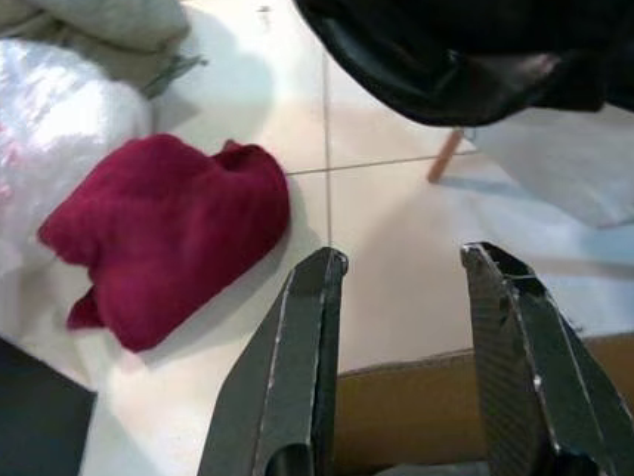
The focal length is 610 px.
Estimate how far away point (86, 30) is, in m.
0.990
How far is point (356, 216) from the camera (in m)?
0.986
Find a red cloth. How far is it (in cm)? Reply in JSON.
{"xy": [169, 221], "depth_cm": 84.3}
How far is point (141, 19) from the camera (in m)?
1.029
